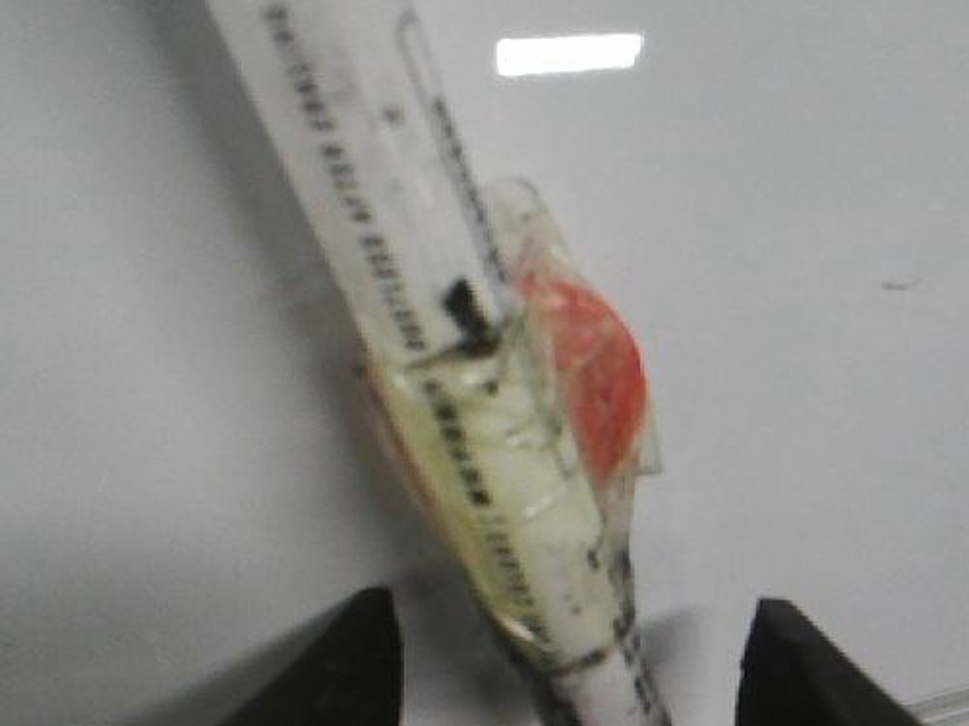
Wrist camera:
Q: by how far is the white marker located at <517, 508> above or below the gripper axis in the wrist cam image
Answer in mm.
A: up by 29
Q: Estimate how far from the lens the white marker located at <517, 508> is. Answer in mm.
A: 92
Q: Estimate the left/right move needed to align the gripper with the white marker located at <517, 508>. Answer in mm.
A: left by 5
